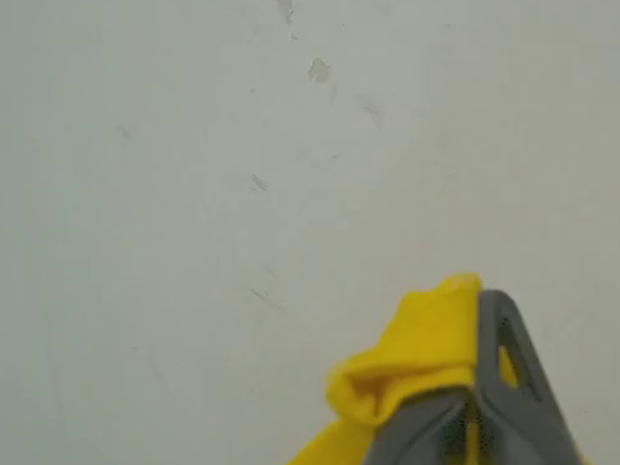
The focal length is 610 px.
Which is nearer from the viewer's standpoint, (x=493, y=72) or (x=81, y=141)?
(x=493, y=72)

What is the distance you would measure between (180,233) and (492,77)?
27.8 cm

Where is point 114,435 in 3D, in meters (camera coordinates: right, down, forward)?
(-0.175, 0.189, 0.633)

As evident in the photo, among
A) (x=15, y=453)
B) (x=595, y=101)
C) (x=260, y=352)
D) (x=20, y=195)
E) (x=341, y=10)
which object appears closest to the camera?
(x=595, y=101)

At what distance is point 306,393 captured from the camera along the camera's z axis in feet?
1.69

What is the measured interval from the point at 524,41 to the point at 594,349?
21.1 centimetres

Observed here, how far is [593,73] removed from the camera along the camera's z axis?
1.162ft

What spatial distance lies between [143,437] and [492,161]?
41.7 centimetres

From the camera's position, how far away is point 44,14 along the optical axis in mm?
540

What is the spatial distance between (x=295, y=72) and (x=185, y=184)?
0.428ft

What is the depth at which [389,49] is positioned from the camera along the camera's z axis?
0.41 metres

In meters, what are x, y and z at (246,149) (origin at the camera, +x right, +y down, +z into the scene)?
(-0.045, -0.061, 0.484)

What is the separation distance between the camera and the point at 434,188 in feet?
1.38

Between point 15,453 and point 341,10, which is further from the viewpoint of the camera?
point 15,453

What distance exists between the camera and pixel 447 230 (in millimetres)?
421

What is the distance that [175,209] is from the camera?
0.53 meters

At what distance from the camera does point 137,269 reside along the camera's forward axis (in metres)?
0.56

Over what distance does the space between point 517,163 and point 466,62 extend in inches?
2.91

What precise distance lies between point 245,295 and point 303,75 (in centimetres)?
17.9

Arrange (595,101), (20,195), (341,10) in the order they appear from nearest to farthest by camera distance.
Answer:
1. (595,101)
2. (341,10)
3. (20,195)

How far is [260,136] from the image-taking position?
47.6 cm

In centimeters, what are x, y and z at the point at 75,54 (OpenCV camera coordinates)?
(-17.7, -13.8, 53.6)
